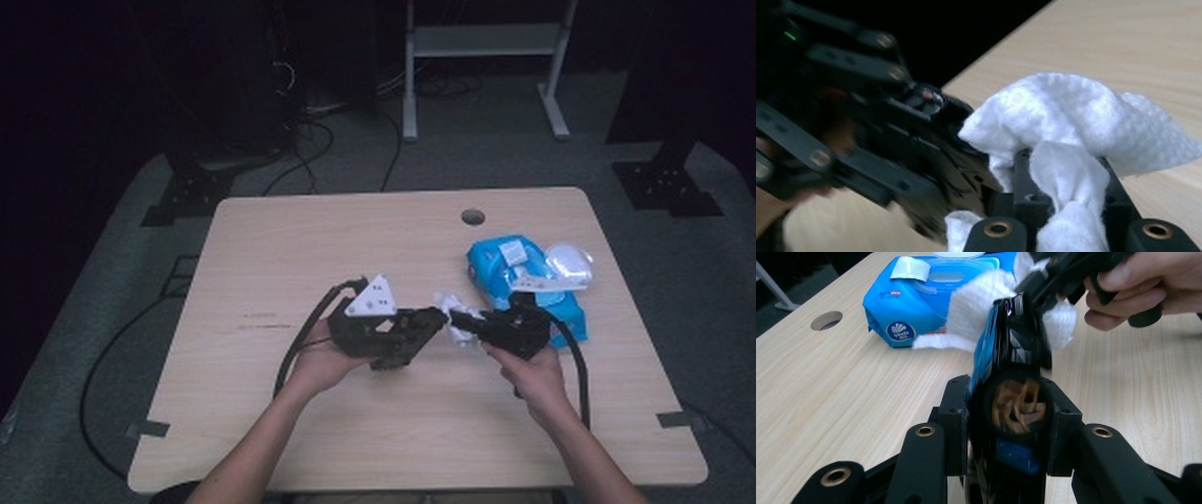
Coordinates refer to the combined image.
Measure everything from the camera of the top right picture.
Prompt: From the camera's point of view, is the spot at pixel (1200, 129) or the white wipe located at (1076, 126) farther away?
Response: The spot at pixel (1200, 129).

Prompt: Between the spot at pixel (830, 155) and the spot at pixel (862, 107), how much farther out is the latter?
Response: ~0.04m.

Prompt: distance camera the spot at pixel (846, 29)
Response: ~0.17m.

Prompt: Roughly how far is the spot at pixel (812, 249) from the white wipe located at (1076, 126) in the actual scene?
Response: ~0.39m.

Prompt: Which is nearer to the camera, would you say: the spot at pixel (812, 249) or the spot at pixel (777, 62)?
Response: The spot at pixel (777, 62).

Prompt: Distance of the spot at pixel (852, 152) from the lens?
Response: ~0.14m.

